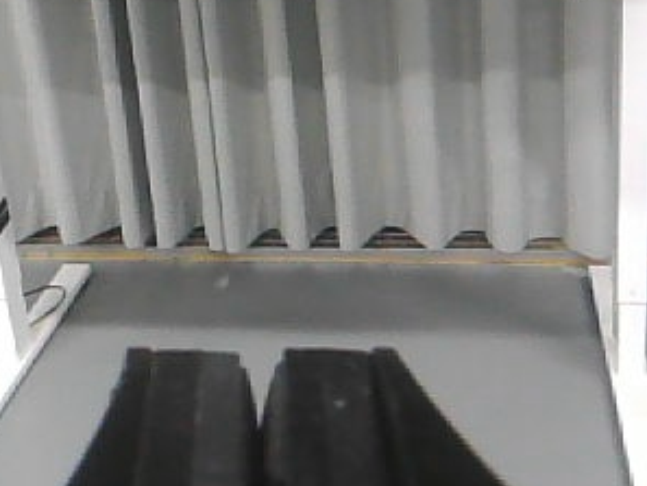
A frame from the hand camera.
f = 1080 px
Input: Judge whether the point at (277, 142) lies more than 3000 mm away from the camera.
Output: no
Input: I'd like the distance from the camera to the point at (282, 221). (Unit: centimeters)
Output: About 221 cm from the camera.
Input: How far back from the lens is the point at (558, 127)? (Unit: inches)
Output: The depth is 81 in.
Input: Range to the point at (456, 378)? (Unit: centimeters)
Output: Estimated at 182 cm.
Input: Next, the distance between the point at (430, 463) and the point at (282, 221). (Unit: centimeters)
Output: Around 212 cm, point to point.
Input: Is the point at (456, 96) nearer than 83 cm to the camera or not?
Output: no
